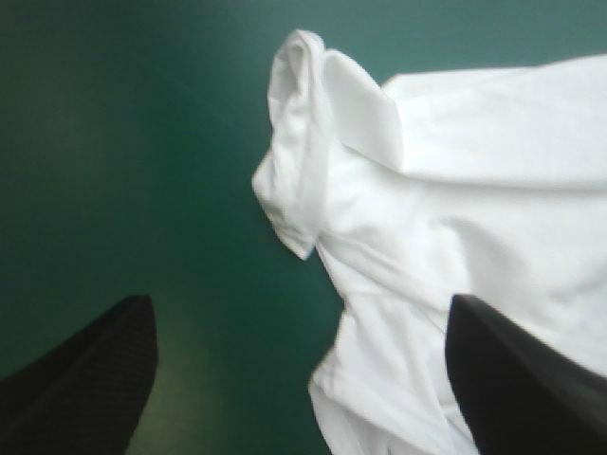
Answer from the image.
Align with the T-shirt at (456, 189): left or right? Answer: right
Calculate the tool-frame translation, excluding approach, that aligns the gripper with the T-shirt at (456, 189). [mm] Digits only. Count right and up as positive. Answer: (108, -33)
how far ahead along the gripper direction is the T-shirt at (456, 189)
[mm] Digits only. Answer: 204
